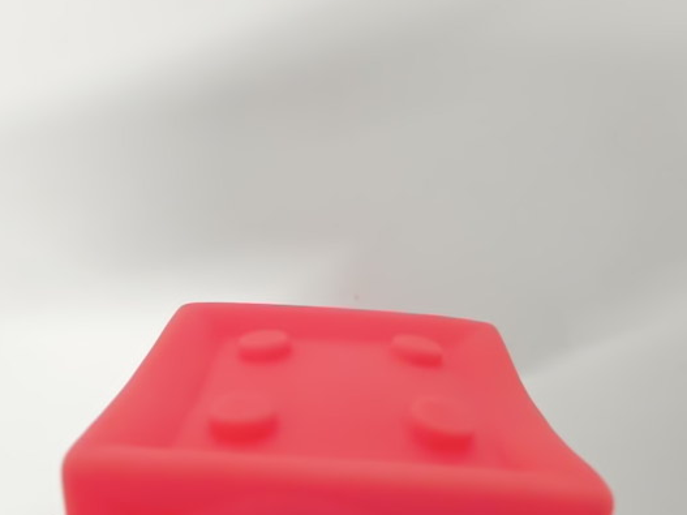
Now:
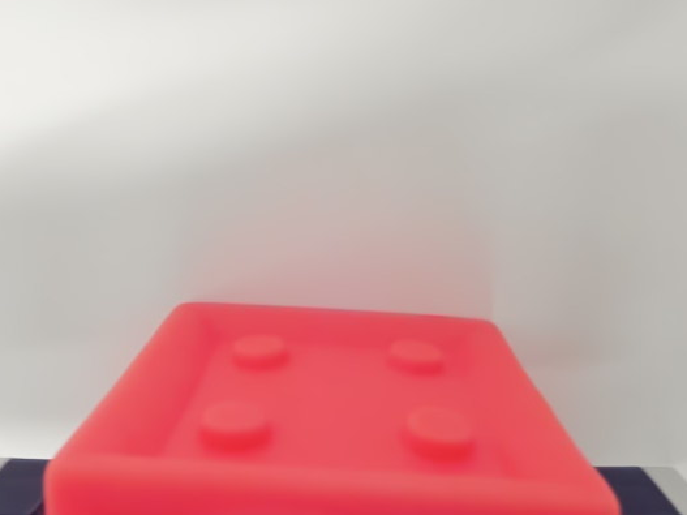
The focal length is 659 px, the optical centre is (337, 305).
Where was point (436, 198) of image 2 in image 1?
[406, 163]
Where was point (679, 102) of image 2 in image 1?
[563, 99]
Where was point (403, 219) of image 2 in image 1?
[385, 177]
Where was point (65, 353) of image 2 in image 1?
[158, 269]
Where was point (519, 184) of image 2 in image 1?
[461, 153]
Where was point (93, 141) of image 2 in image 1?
[182, 124]
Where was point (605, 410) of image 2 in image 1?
[522, 308]
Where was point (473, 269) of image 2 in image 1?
[432, 210]
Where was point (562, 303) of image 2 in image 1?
[491, 234]
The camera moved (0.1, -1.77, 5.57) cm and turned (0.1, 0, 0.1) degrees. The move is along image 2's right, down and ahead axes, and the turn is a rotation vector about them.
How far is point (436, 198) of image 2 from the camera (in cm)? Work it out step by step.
Same point in image 1: (406, 163)
Lens distortion: small
Corrected for the turn = (406, 163) rotated by (-0.1, 0, -0.1) degrees = (406, 164)
Parallax in y = 164 - 198 = -34 px
Pixels from centre = 164 - 305 = -141 px
Depth = (focal length * move down - pixels from centre * move ahead) / parallax = (659 * (-1.77) - (-141) * 5.57) / (-34) = (-1166.43 - (-785.37)) / (-34) = -381.06 / (-34) = 11.2 cm
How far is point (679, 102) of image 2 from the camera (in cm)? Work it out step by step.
Same point in image 1: (563, 99)
Lens distortion: small
Corrected for the turn = (563, 99) rotated by (-0.1, 0, -0.1) degrees = (563, 100)
Parallax in x = 563 - 679 = -116 px
Pixels from centre = 563 - 337 = 226 px
Depth = (focal length * move right - pixels from centre * move ahead) / parallax = (659 * 0.1 - 226 * 5.57) / (-116) = (65.9 - 1258.82) / (-116) = -1192.92 / (-116) = 10.3 cm
